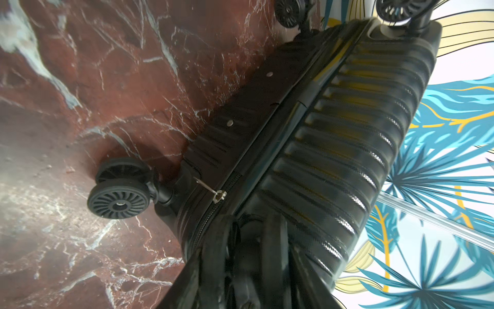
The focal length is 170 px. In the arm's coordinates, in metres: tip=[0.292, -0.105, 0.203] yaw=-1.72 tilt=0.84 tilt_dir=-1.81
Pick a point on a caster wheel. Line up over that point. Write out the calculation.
Caster wheel: at (119, 168)
Going straight down, the gripper lands at: (128, 142)
Gap right in the picture ≈ -0.020 m
Gap up in the picture ≈ -0.014 m
Picture right, in the arm's axes = (cos(yaw), sin(yaw)) = (cos(-1.72), sin(-1.72)) = (-0.149, -0.989)
Picture up, in the arm's axes = (-sin(yaw), cos(yaw)) = (0.989, -0.149)
Move = gap right × picture right + gap up × picture up = -0.020 × (-0.149, -0.989) + (-0.014) × (0.989, -0.149) = (-0.011, 0.022) m
Goal = tip + move = (0.292, -0.105) + (-0.011, 0.022) = (0.281, -0.083) m
Length of the move = √((-0.011)² + 0.022²) = 0.025 m
Lined up already (within 0.02 m)? 0.025 ≥ 0.02, so no
